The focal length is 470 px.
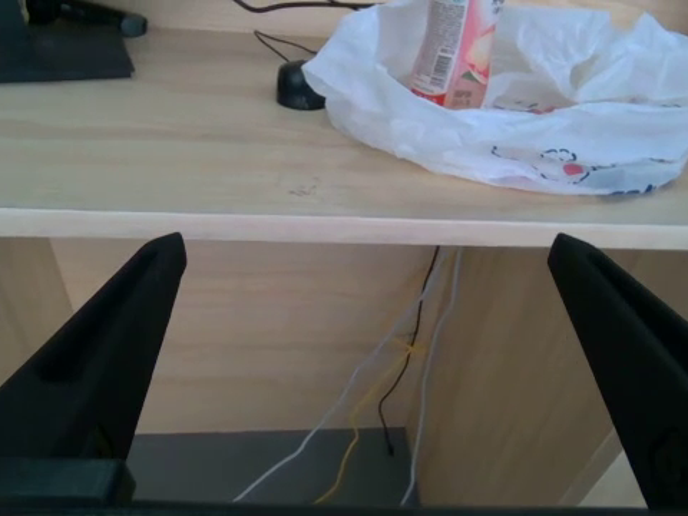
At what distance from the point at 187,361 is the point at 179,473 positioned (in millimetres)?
285

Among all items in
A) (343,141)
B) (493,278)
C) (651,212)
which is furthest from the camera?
(493,278)

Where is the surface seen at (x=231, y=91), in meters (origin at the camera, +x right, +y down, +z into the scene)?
(-0.109, -0.161, 0.458)

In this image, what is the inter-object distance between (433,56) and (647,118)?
16.5 centimetres

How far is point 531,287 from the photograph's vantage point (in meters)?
0.63

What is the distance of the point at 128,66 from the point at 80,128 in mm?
142

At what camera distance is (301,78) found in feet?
1.42

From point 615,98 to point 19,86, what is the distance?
20.81 inches

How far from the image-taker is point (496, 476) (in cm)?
72.0

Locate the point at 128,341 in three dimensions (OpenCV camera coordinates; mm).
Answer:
(-43, 17, 92)

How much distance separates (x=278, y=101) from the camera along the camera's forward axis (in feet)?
1.44

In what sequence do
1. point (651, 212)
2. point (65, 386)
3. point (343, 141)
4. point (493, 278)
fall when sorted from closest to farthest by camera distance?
point (65, 386) → point (651, 212) → point (343, 141) → point (493, 278)

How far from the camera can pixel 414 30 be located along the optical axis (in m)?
0.39

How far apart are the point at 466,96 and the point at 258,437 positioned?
1.00 metres

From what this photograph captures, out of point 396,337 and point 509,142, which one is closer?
point 509,142

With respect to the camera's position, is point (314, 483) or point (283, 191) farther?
point (314, 483)

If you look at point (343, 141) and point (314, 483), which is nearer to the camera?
point (343, 141)

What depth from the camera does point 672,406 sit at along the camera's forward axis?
0.275 ft

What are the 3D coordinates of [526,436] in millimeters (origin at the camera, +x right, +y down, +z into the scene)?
(248, 243, 638)

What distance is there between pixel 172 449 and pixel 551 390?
0.91 meters

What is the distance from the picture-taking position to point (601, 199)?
1.075ft

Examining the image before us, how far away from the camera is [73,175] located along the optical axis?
0.978ft

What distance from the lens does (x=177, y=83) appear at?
465 mm
